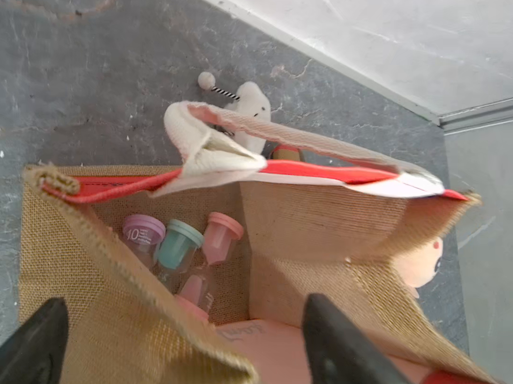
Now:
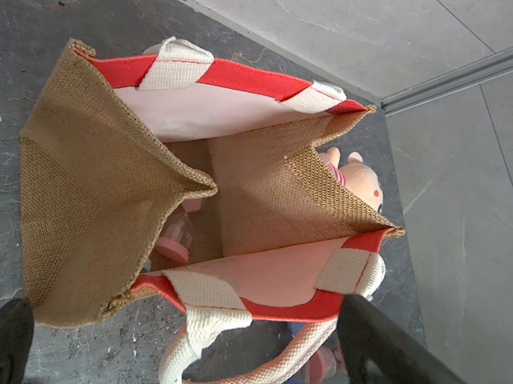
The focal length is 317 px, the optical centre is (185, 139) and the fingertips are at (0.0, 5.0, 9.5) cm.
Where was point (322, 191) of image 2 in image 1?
[396, 318]
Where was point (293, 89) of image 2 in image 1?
[368, 177]
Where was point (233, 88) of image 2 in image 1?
[286, 174]
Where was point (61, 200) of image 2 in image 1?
[62, 264]
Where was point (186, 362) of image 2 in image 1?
out of view
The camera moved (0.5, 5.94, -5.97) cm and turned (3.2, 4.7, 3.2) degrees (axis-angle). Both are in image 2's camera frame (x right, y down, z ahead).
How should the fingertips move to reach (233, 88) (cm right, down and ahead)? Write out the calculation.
Same point in image 1: (286, 174)
Lens distortion: small
Without the rotation = (286, 174) rotated by (-3.2, -4.7, -3.2) degrees = (261, 186)
Parallax in y = 186 − 88 = 98 px
Pixels from centre = 186 − 139 = 47 px
Depth = (focal length × move down − pixels from centre × move ahead) ÷ parallax = (317 × 5.94 − 47 × (-5.97)) ÷ 98 = (1882.98 − (-280.59)) ÷ 98 = 2163.57 ÷ 98 = 22.1 cm
Right of the camera ≈ 3.3 cm
Down from the camera ≈ -3.3 cm
From the fingertips = (right, down, depth) − fingertips = (3.3, -3.3, 22.1) − (0.0, 5.0, 9.5) = (3.3, -8.3, 12.6) cm
Between the fingers? no
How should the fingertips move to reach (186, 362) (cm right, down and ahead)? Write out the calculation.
Same point in image 1: out of view, so can't triangulate
Estimated depth ≈ 15.9 cm
Right of the camera ≈ 0.1 cm
Down from the camera ≈ 10.5 cm
From the fingertips = (right, down, depth) − fingertips = (0.1, 10.5, 15.9) − (0.0, 5.0, 9.5) = (0.1, 5.5, 6.4) cm
Between the fingers? no
